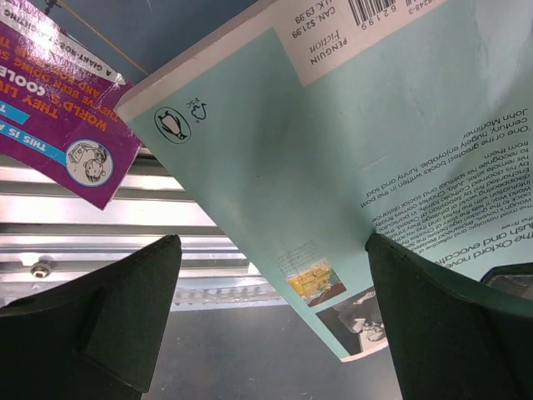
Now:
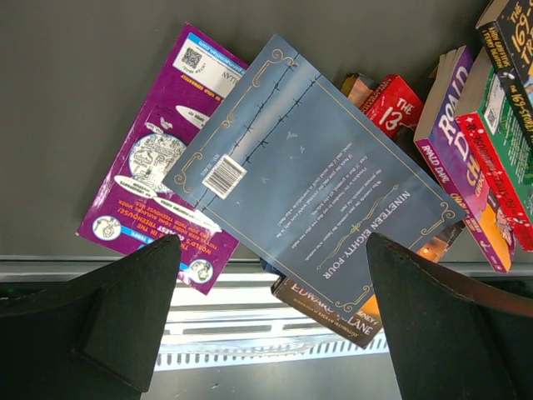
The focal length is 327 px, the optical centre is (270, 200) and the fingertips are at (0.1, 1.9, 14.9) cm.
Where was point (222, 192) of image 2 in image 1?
out of view
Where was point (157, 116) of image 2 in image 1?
out of view
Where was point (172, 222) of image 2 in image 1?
[10, 49]
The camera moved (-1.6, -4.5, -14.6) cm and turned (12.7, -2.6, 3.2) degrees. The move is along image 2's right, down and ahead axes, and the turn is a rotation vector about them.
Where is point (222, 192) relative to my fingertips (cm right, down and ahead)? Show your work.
Same point in image 1: out of view, so can't triangulate
Estimated depth ≈ 27.0 cm
Right of the camera = (x - centre x) · depth / focal length = (222 - 270) · 27.0 / 327 = -4.0 cm
Down from the camera = (y - centre y) · depth / focal length = (192 - 200) · 27.0 / 327 = -0.7 cm
Offset = (right, down, depth) - fingertips = (-4.0, -0.7, 27.0) - (0.1, 1.9, 14.9) = (-4.1, -2.6, 12.1) cm
Between the fingers? no
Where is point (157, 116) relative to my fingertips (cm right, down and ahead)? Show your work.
Same point in image 1: out of view, so can't triangulate
Estimated depth ≈ 26.2 cm
Right of the camera = (x - centre x) · depth / focal length = (157 - 270) · 26.2 / 327 = -9.1 cm
Down from the camera = (y - centre y) · depth / focal length = (116 - 200) · 26.2 / 327 = -6.7 cm
Offset = (right, down, depth) - fingertips = (-9.1, -6.7, 26.2) - (0.1, 1.9, 14.9) = (-9.2, -8.6, 11.3) cm
Between the fingers? no
